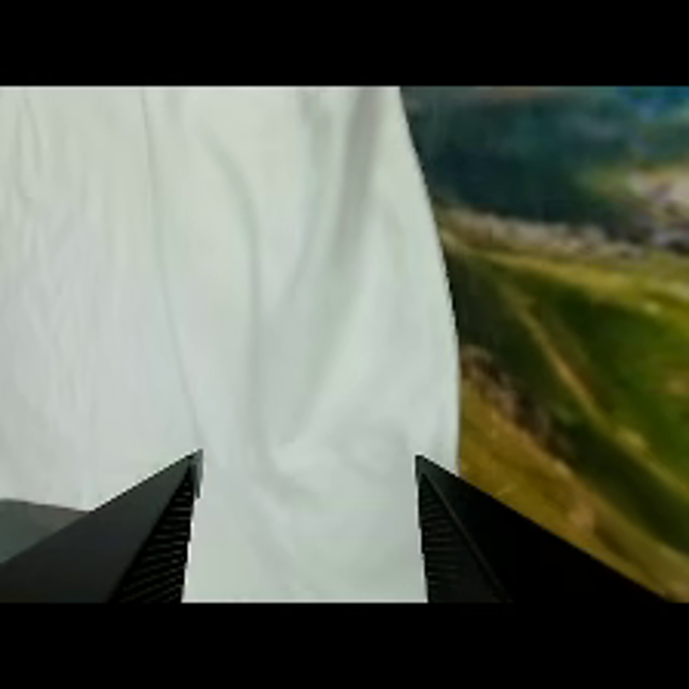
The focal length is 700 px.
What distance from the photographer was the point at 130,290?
444mm

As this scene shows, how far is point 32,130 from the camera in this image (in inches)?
19.59

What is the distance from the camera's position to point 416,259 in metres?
0.29

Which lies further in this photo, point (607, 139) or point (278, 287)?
point (278, 287)

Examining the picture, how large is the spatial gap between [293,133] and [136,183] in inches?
5.22

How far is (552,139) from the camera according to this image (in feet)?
0.81

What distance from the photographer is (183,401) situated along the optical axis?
0.43m

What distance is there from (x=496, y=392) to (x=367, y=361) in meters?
0.07

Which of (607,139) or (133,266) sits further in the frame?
(133,266)

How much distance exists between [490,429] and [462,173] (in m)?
0.10

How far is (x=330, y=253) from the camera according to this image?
32.8cm

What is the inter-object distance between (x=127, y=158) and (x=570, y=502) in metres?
0.32

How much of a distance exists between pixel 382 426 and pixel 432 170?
11.3cm

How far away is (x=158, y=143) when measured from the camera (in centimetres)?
40.2

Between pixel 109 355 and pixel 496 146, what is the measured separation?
301mm

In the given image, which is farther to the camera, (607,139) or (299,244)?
(299,244)

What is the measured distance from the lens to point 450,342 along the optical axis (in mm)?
290

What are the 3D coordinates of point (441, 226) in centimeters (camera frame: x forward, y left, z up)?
(28.4, -5.7, 6.3)

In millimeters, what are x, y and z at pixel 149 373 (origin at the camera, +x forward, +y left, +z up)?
(445, 95, 6)

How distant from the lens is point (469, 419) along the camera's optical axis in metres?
0.29

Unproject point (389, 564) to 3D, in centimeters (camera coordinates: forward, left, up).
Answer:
(33.2, -4.2, -8.6)
